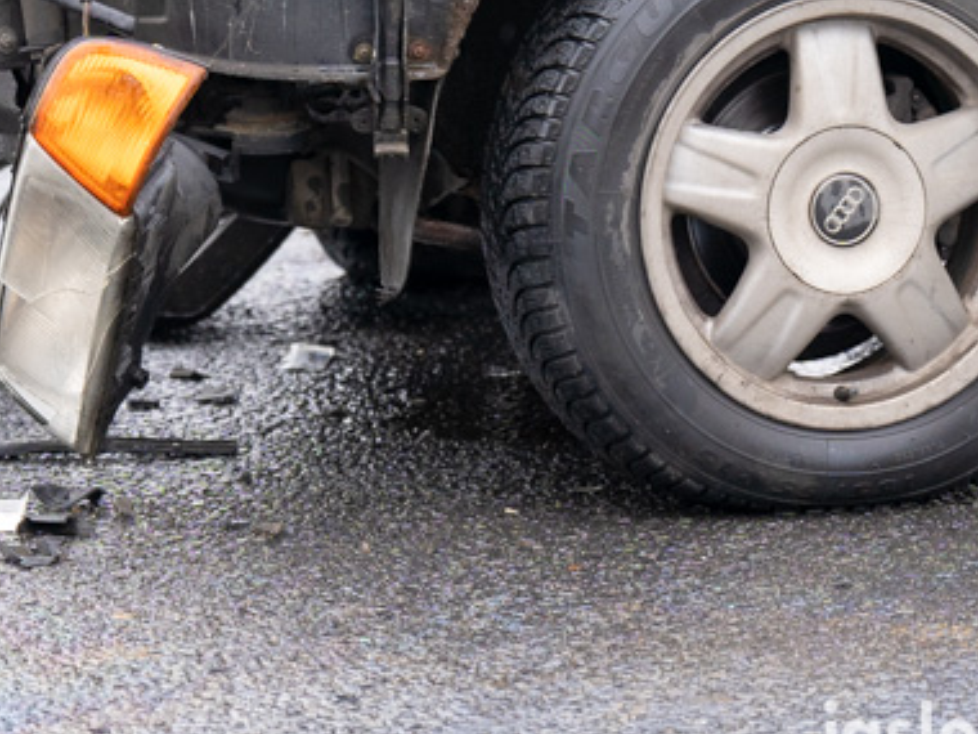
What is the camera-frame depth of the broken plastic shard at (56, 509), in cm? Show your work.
Opposite edges: (25, 504), (101, 509)
Real span across the line of sight ≈ 10.2 cm
Span in the image = √((101 - 25)² + (509 - 504)²) = 76 px
Focal length ≈ 5640 px
Depth = focal length · real span / span in the image = 5640 · 10.2 / 76 = 756.9 cm
